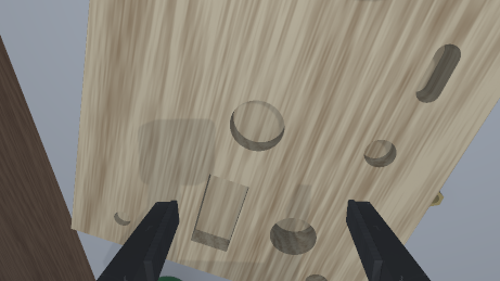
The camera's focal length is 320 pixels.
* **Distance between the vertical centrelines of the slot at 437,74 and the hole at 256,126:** 9.3 cm
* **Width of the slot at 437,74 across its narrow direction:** 1.2 cm
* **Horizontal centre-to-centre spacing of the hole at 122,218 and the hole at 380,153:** 16.6 cm
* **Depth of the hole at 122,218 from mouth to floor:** 0.4 cm
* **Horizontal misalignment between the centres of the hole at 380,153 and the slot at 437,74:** 4.9 cm
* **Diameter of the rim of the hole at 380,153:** 1.7 cm
